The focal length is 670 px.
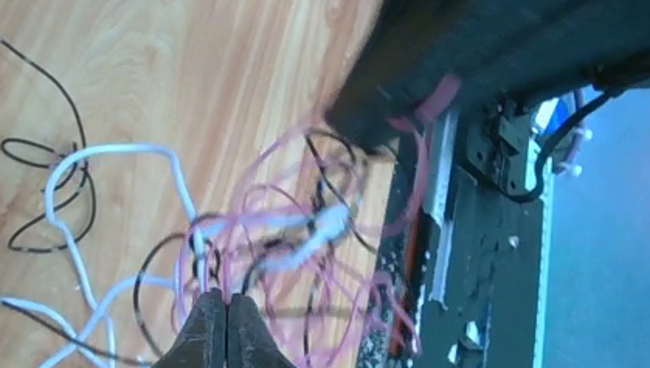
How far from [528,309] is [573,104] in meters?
0.210

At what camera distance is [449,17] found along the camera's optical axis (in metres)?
0.158

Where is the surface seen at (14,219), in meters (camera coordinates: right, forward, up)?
(-0.123, 0.251, -0.014)

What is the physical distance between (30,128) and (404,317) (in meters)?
0.242

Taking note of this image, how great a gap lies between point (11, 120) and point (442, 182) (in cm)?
28.6

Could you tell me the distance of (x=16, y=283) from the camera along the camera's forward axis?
245mm

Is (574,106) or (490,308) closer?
(490,308)

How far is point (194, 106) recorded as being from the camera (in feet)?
1.085

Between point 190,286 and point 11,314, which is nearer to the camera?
point 11,314

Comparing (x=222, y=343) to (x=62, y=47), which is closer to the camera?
(x=222, y=343)

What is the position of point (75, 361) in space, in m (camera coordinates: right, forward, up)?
(-0.100, 0.253, -0.071)

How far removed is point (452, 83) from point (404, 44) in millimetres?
15

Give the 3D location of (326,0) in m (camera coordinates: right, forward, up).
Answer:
(-0.001, 0.424, 0.112)

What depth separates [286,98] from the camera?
1.240 ft

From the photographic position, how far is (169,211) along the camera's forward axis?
30.4cm

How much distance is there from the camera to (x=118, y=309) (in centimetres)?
27.3

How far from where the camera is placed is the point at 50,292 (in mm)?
254

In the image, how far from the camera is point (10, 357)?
23.6 centimetres

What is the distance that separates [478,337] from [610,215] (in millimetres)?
237

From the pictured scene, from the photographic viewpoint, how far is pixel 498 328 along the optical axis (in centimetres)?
45.5

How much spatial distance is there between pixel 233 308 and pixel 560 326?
1.419ft

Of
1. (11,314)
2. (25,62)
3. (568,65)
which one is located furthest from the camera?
(25,62)

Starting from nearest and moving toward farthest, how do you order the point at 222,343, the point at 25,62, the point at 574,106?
the point at 222,343 < the point at 25,62 < the point at 574,106
